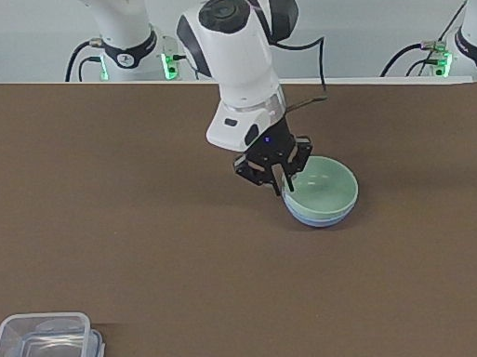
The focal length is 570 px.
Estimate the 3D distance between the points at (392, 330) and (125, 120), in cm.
68.3
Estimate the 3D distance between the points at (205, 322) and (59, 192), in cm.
39.2
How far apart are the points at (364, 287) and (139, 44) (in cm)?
74.0
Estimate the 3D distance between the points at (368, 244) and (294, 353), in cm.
23.8
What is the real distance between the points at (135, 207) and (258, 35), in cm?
46.2
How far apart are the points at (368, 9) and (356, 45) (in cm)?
14.1
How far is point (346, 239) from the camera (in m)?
1.023
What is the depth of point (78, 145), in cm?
113.3
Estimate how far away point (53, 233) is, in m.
1.016
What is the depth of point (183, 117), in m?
1.185
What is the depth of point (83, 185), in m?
1.079
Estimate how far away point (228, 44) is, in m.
0.726
